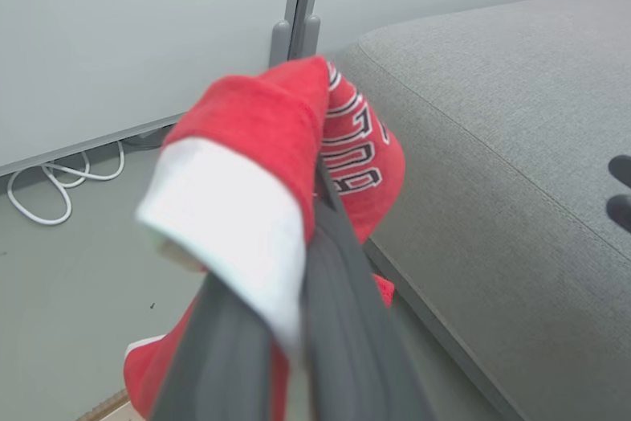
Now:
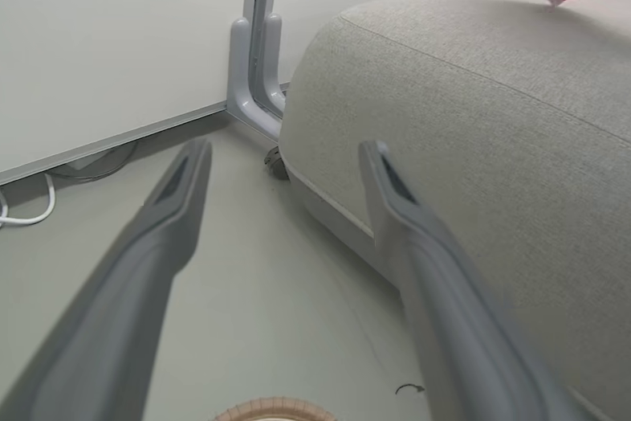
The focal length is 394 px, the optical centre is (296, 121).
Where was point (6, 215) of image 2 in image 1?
[88, 172]
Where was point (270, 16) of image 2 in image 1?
[310, 18]
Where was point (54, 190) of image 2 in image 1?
[123, 154]
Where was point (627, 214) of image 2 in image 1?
[535, 252]
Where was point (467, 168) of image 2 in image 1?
[430, 192]
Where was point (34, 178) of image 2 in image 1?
[111, 145]
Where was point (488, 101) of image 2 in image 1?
[452, 143]
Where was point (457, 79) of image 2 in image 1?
[434, 119]
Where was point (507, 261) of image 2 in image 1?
[452, 268]
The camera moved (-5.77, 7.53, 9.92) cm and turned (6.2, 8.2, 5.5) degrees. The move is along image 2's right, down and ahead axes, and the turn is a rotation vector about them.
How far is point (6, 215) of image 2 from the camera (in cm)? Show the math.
In image 1: (88, 172)
Lens distortion: too large to triangulate
Depth by eye ≈ 55.2 cm
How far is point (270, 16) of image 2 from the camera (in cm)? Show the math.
In image 1: (310, 18)
Lens distortion: small
Corrected for the turn = (310, 18) rotated by (-6.2, -8.2, -5.5) degrees = (246, 64)
Parallax in y = 64 − 16 = 48 px
Pixels from centre = 64 − 121 = -57 px
Depth = (focal length × move down − pixels from centre × move ahead) ÷ parallax = (394 × 7.53 − (-57) × 9.92) ÷ 48 = (2966.82 − (-565.44)) ÷ 48 = 3532.26 ÷ 48 = 73.6 cm
